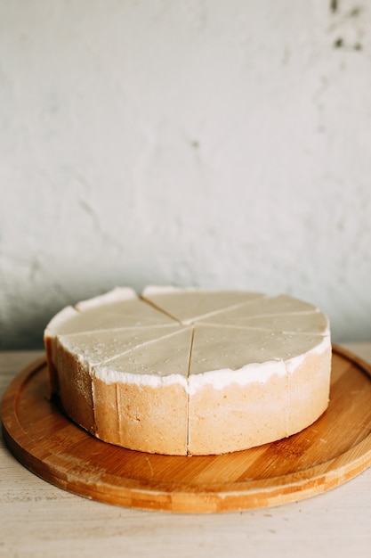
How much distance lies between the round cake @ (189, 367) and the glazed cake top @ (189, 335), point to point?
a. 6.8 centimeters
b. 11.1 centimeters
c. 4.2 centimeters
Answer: a. 6.8 centimeters
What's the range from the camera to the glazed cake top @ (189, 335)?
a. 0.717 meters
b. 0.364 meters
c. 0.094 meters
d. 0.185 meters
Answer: a. 0.717 meters
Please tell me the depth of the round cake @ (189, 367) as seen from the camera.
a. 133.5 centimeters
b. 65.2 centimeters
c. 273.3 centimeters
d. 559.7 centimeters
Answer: b. 65.2 centimeters
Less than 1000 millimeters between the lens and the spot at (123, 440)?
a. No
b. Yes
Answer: b. Yes
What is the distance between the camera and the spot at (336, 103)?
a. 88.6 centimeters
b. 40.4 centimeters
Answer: a. 88.6 centimeters
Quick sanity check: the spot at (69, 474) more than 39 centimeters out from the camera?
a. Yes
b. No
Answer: a. Yes
